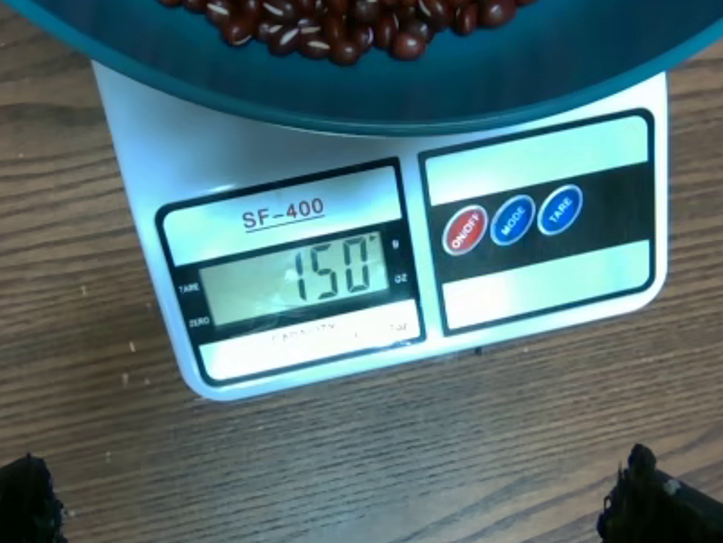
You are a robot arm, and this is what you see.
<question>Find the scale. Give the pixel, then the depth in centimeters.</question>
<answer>(558, 294), 18.3 centimetres</answer>
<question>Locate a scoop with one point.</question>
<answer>Not in frame.</answer>
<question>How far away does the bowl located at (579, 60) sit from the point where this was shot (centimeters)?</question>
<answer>10.0</answer>
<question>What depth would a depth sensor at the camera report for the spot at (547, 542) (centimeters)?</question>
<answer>21.5</answer>
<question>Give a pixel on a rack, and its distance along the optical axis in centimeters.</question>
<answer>Not in this picture.</answer>
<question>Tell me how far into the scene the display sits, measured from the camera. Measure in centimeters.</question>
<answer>17.2</answer>
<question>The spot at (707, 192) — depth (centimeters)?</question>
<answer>19.9</answer>
